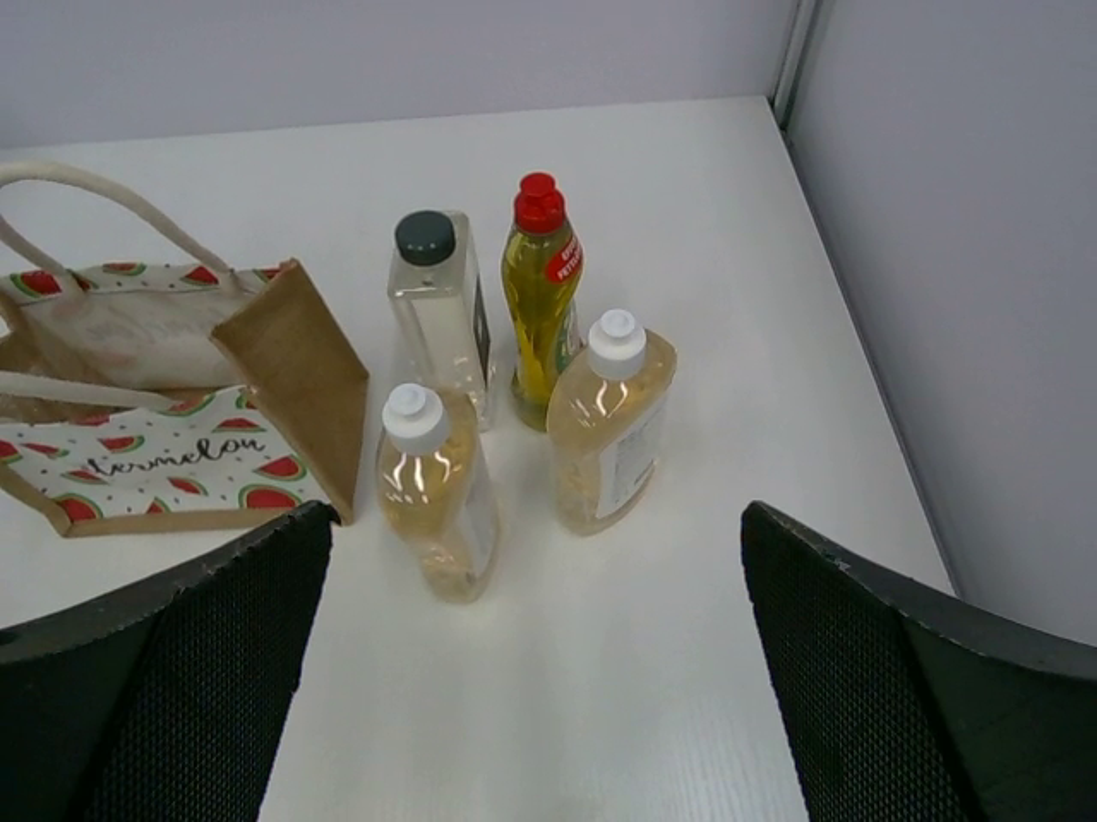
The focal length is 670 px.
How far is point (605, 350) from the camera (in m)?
0.346
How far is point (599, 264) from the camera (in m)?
0.623
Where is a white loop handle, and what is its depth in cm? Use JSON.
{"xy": [215, 266], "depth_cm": 41.5}
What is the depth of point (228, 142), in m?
0.747
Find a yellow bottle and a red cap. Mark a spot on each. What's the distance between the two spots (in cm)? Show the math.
Yellow bottle: pixel (542, 257), depth ~ 39.9 cm
Red cap: pixel (539, 204), depth ~ 37.7 cm
Gap across the image ~ 2.5 cm
Depth gap = 39.9 - 37.7 = 2.2 cm
Straight-line distance = sqrt(gap across the image**2 + depth gap**2) = sqrt(2.5**2 + 2.2**2) = 3.3 cm
